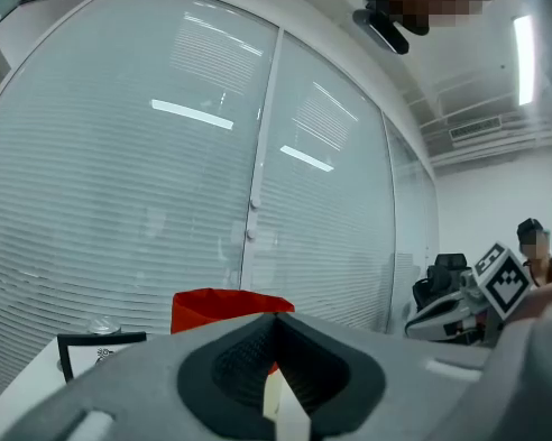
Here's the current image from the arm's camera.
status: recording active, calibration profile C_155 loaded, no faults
Prompt: Which object lies further away from the lens, the spot at pixel (293, 384) or the spot at pixel (275, 159)?
Response: spot at pixel (275, 159)

Prompt: which one is more distant the spot at pixel (366, 251) or the spot at pixel (156, 304)
Response: spot at pixel (366, 251)

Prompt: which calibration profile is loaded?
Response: Calibration profile C_155 is loaded.

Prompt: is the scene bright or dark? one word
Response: Bright

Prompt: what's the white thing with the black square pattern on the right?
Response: A fiducial marker cube

Prompt: Which has the larger distance to the camera, the spot at pixel (420, 184) or the spot at pixel (301, 95)?
Response: spot at pixel (420, 184)

Prompt: Measure how much further back the spot at pixel (383, 203) is relative to the container seen at (228, 305). Report lengths in inches.
Response: 28.1

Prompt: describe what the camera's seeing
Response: A wide-angle view past a dark gripper toward a red object and a black-framed item on a white surface, with large glass panels with blinds behind and a person and a marker cube off to the right.

